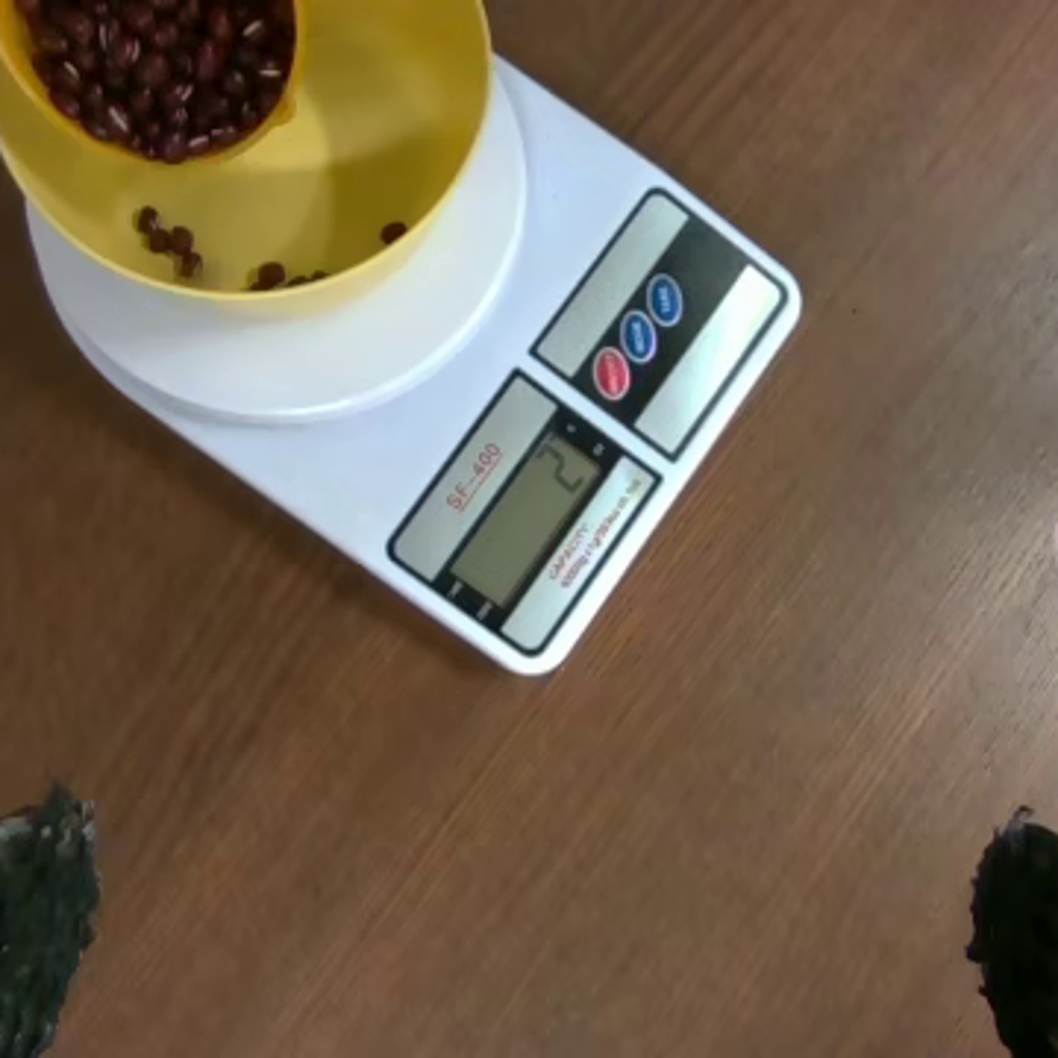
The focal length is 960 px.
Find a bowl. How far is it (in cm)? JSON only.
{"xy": [351, 171], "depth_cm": 26.0}
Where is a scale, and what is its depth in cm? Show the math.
Position in the image: (474, 421)
Edges: (258, 488), (543, 89)
Apparent size = sqrt((543 - 258)^2 + (488 - 89)^2) = 490 px
Real size: about 15.1 cm
Depth = focal length * real size / apparent size = 960 * 15.1 / 490 = 29.6 cm
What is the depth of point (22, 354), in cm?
30.0
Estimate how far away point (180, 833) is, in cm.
28.4
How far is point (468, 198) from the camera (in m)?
0.272
